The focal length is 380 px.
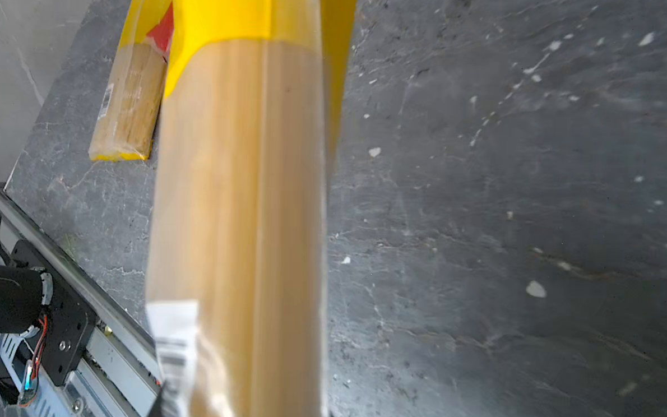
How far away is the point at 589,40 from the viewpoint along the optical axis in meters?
0.241

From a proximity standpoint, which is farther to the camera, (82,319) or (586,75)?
(82,319)

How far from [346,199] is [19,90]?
616 mm

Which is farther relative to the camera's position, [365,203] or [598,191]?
[365,203]

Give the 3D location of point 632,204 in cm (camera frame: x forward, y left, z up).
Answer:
(21.9, -13.6, 0.4)

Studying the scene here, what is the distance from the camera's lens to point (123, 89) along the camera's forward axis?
14.32 inches

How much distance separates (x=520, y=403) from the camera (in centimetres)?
21.6

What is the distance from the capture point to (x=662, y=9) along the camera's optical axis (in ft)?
0.763

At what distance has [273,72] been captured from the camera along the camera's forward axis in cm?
7.0

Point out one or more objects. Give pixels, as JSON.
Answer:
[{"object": "yellow bag", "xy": [239, 181]}]

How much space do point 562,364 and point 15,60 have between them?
747mm

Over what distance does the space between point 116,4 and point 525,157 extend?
0.538m

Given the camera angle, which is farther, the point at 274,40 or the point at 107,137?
the point at 107,137

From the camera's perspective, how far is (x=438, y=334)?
23.4 centimetres

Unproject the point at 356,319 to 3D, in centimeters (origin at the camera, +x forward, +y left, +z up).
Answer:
(25.1, -1.0, -6.3)

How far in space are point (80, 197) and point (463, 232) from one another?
400 millimetres

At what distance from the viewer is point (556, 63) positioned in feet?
0.800

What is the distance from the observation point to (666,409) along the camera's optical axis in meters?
0.201
